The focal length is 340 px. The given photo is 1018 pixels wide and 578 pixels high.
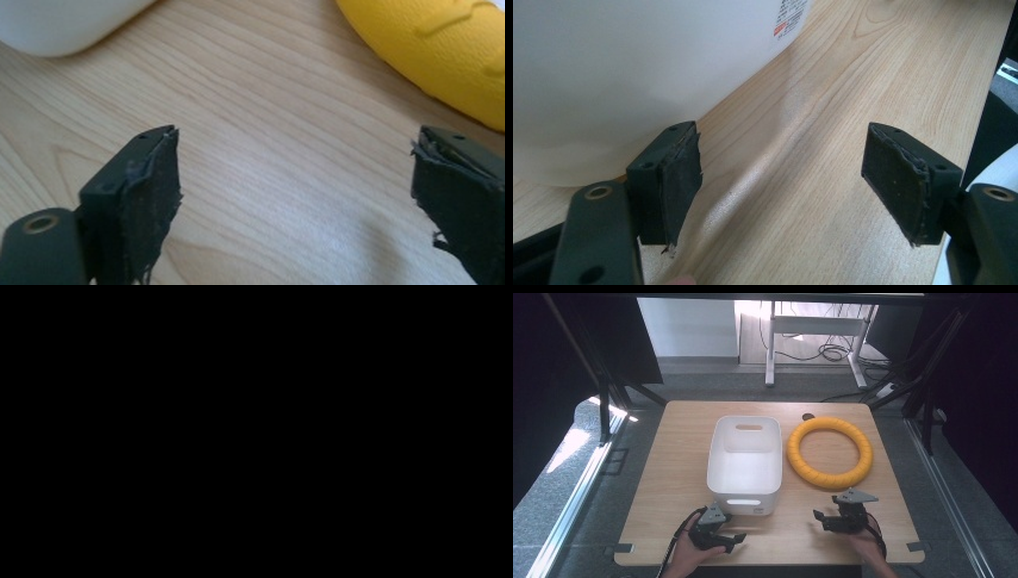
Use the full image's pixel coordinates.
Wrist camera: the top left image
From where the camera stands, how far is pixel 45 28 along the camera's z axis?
0.163 metres

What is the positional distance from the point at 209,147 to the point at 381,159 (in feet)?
0.243

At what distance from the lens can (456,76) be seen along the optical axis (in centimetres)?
12.2

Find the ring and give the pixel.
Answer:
[472,42]

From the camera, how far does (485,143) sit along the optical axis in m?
0.136

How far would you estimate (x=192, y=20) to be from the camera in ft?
0.640

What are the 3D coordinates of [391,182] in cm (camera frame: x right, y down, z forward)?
(5.6, 1.6, 13.2)

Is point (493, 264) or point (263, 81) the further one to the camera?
point (263, 81)

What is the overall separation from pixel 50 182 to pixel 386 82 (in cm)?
16.0

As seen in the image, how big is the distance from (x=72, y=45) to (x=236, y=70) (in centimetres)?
8.7

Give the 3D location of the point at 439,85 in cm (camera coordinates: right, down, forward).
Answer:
(7.5, -2.3, 13.0)

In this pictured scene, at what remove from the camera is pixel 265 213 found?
0.132m

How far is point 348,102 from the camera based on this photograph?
15.4cm

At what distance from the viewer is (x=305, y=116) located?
0.153 m

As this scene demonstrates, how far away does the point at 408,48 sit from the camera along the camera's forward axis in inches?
5.20

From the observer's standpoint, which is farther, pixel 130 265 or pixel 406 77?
pixel 406 77

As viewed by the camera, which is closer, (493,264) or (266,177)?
(493,264)

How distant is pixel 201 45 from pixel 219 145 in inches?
2.59
